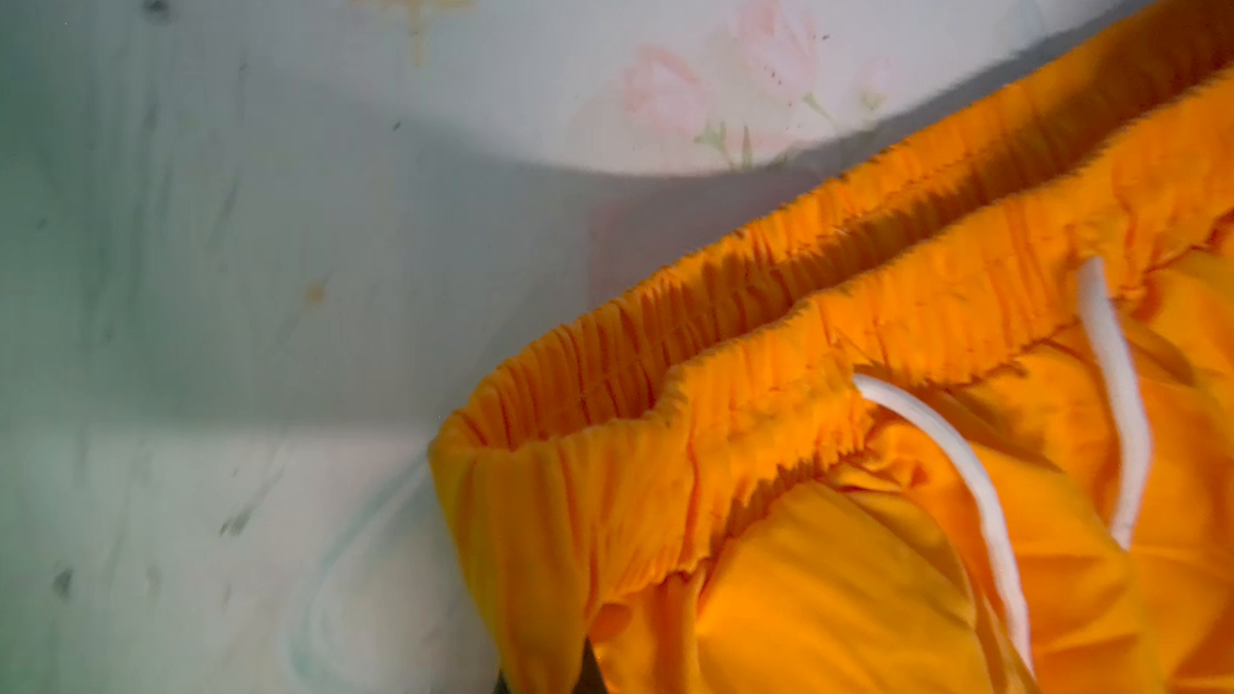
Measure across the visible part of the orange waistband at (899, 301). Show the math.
Real span ~ 6.7 cm
Edge pixels: (823, 186), (953, 383)
Span in pixels = sqrt((953 - 823)**2 + (383 - 186)**2) = 236 px
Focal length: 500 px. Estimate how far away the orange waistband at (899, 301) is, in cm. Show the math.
Depth = focal length * real span / span in pixels = 500 * 6.7 / 236 = 14.2 cm
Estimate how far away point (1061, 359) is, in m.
0.15
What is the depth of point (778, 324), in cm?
13.4
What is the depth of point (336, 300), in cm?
13.1
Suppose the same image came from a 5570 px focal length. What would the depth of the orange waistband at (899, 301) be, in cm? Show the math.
Depth = focal length * real span / span in pixels = 5570 * 6.7 / 236 = 158.1 cm
